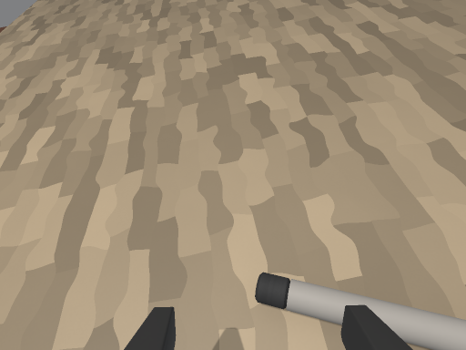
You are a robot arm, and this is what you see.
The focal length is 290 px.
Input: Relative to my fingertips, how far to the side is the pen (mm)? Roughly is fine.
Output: 27 mm to the right.
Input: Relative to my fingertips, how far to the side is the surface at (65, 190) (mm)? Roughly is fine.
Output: 101 mm to the left.
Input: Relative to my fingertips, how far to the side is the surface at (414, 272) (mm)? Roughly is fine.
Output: 62 mm to the right.
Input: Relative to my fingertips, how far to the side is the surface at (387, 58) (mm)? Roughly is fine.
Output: 114 mm to the right.
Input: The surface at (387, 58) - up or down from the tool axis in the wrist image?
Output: Up.
